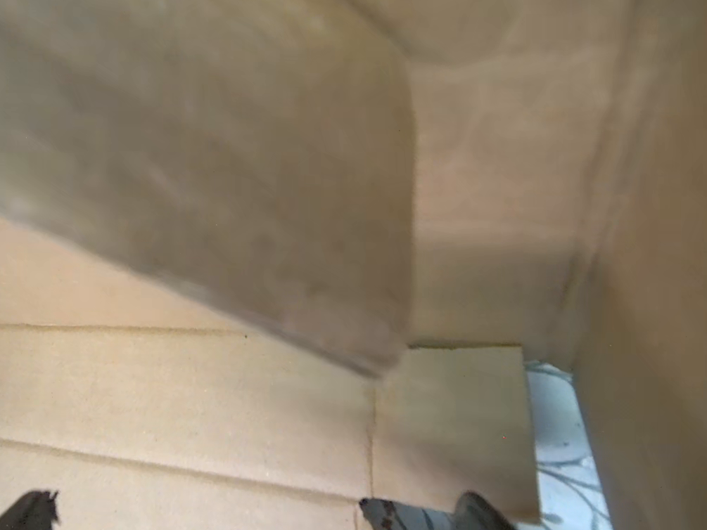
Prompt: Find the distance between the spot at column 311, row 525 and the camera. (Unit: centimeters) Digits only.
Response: 16.7

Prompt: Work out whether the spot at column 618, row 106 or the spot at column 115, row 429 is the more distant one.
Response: spot at column 115, row 429

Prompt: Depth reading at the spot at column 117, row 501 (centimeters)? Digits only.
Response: 17.8

